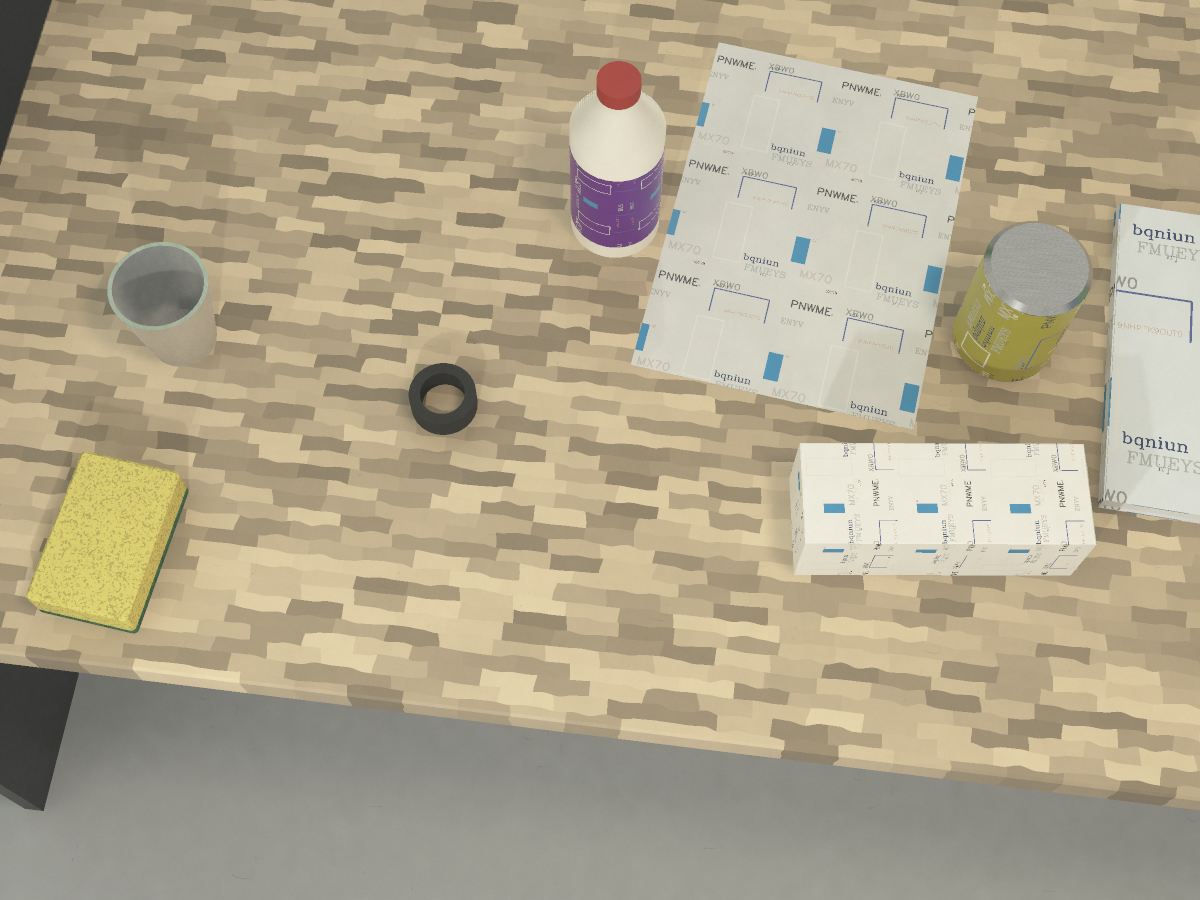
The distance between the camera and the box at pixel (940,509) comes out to 1079 mm.
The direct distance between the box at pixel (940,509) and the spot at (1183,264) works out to 304 mm.
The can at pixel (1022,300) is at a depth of 1090 mm.
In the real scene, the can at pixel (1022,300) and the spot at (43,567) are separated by 681 mm, point to point.
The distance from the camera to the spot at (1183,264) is 1211 mm.
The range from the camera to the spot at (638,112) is 1097 mm.
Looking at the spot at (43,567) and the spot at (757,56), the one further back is the spot at (757,56).
